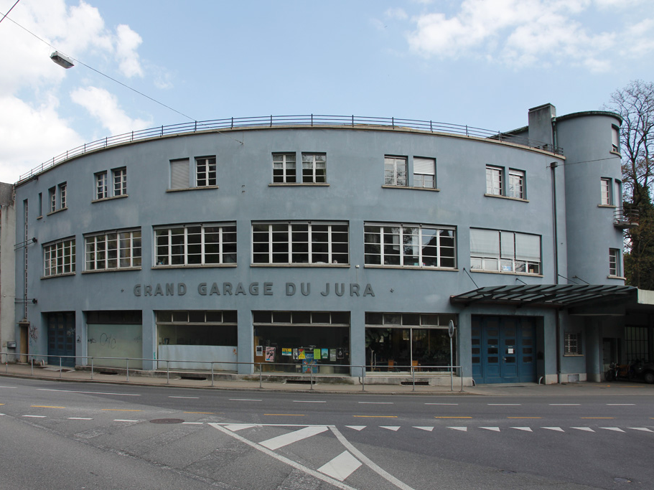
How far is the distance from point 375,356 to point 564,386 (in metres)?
8.65

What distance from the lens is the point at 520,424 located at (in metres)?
13.7

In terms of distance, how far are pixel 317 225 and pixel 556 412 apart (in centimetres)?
1181

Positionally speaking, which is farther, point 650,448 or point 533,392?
point 533,392

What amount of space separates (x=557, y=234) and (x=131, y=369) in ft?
67.0

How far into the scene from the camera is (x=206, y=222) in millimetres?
25013

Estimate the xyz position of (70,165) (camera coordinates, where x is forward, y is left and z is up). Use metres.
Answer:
(29.62, 12.94, 4.02)

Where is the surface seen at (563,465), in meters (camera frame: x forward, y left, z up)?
(9.42, -3.78, -3.52)

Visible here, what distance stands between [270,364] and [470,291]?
339 inches

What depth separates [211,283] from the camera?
24.6 metres

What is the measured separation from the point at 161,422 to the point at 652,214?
3963 cm

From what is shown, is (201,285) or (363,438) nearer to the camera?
(363,438)

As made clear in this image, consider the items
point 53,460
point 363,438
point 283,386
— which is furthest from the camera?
point 283,386

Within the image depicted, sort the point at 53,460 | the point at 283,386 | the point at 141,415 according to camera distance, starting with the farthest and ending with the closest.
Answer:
the point at 283,386 → the point at 141,415 → the point at 53,460

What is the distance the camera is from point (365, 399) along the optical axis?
18446 millimetres

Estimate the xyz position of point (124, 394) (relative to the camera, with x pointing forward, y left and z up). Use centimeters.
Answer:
(1811, 625, -461)

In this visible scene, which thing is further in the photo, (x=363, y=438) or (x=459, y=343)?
(x=459, y=343)

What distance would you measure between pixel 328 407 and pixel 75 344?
57.6 ft

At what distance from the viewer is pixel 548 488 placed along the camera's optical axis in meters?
7.89

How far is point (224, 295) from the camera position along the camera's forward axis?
2442cm

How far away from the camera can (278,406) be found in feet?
52.0

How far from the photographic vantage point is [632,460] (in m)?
10.0

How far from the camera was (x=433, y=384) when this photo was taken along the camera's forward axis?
23795 millimetres
